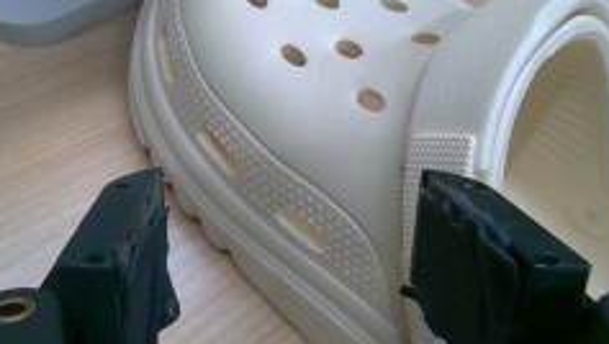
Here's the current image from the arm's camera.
point x=553, y=101 → point x=24, y=16 length (m) = 0.186
measured depth of point x=553, y=101 (m) = 0.183
point x=242, y=214 depth (from camera) (m) = 0.175
depth reading for point x=24, y=16 (m) = 0.203
depth at point x=361, y=155 (m) = 0.151
Euclidean point x=163, y=88–point x=242, y=214 (m) = 0.051
point x=587, y=324 to point x=361, y=155 dist (m) = 0.083
